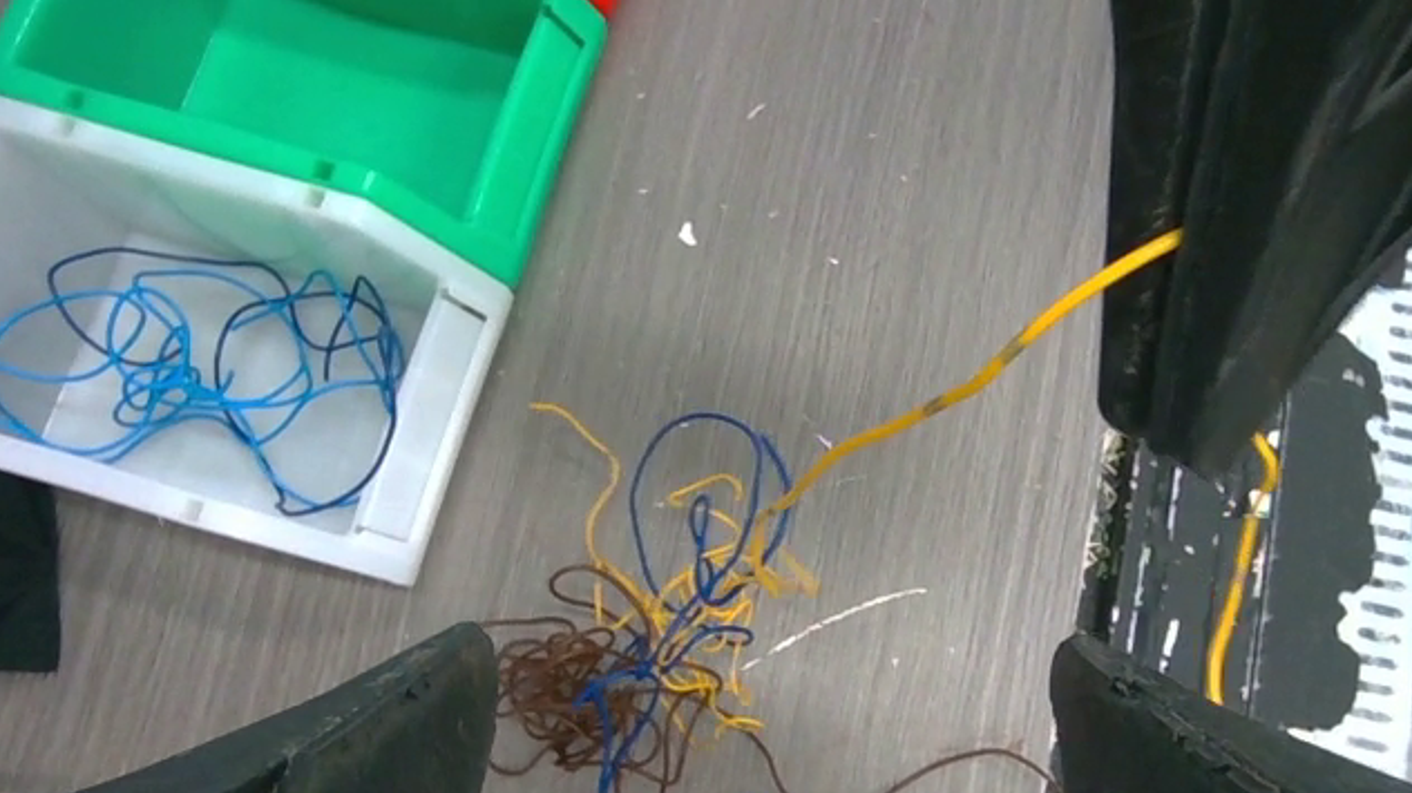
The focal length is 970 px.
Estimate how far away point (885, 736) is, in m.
0.38
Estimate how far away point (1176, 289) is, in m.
0.09
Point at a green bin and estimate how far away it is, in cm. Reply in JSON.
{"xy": [394, 97], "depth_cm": 41.1}
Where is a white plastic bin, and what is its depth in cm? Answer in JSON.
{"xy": [52, 186], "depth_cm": 34.9}
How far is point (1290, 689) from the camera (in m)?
0.39
